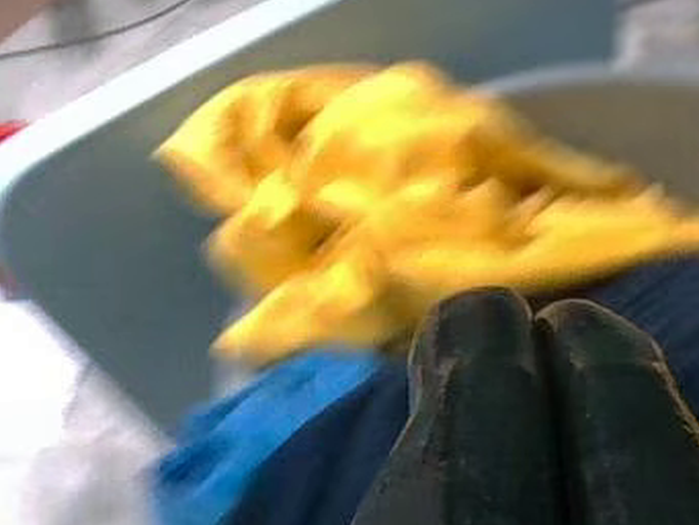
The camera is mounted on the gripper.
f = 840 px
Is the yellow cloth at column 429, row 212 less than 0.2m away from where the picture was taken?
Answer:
No
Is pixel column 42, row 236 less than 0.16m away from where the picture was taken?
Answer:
No
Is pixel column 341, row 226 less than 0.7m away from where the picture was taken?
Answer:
Yes
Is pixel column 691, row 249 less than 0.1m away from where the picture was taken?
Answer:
No
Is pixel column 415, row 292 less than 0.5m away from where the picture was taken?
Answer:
Yes
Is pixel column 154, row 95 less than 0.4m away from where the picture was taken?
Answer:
Yes
